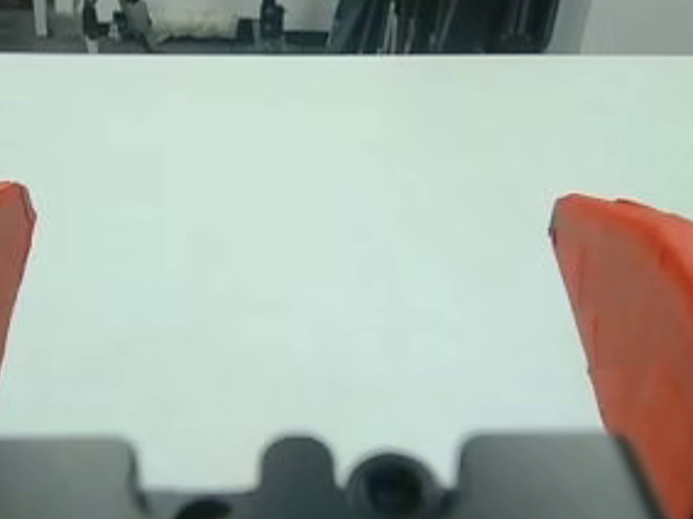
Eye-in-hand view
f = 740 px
Q: Find the depth of the point at 498,302.
A: Approx. 30.2 centimeters.
Q: How far away from the viewer does the point at 618,165 sit?
A: Approx. 46.6 centimeters.
Q: what is distance of the point at 96,224 to the camera
A: Approx. 32.9 centimeters.
Q: Can you measure the point at 96,224 to the point at 618,165?
A: Approx. 31.4 centimeters.
Q: Would you say the point at 336,294 lies more than 40 centimeters from where the camera is? Yes or no?
A: No.
Q: Can you measure the point at 77,187 to the point at 498,302?
A: Approx. 21.3 centimeters.
Q: What's the spatial distance between the point at 101,297 and the point at 199,8?
A: Approx. 363.1 centimeters.
Q: camera to the point at 199,8 distance pls
A: Approx. 362.3 centimeters.
